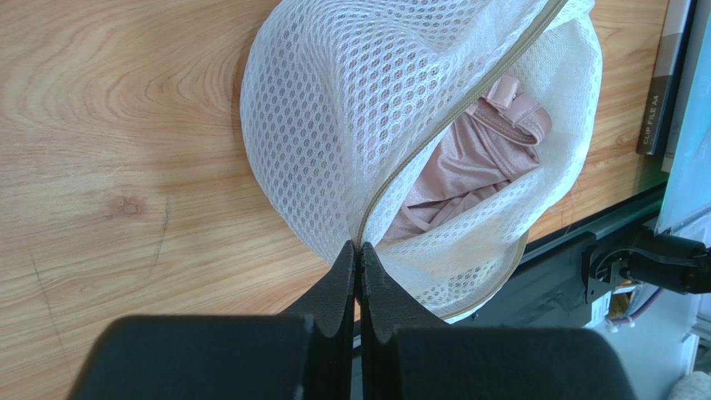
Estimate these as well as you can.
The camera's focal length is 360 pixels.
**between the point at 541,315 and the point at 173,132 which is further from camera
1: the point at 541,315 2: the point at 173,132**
1: the point at 541,315

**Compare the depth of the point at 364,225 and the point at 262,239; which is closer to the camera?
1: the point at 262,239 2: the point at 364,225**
2: the point at 364,225

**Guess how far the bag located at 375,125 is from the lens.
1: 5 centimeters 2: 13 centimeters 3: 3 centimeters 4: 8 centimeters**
2: 13 centimeters

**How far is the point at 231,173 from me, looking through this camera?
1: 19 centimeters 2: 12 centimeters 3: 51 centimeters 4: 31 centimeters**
1: 19 centimeters

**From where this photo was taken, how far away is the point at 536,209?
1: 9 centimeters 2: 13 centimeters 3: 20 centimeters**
3: 20 centimeters

